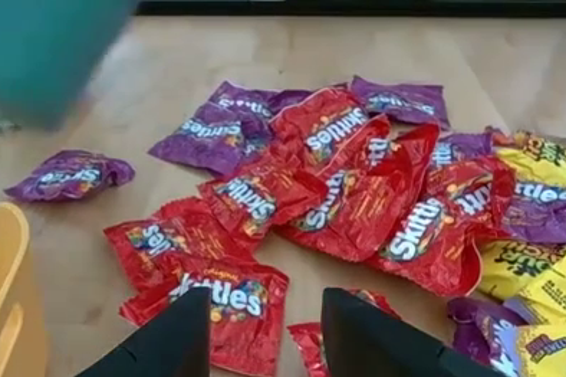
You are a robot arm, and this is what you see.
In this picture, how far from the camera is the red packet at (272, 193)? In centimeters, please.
30.3 cm
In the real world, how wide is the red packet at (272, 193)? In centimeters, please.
6.4 cm
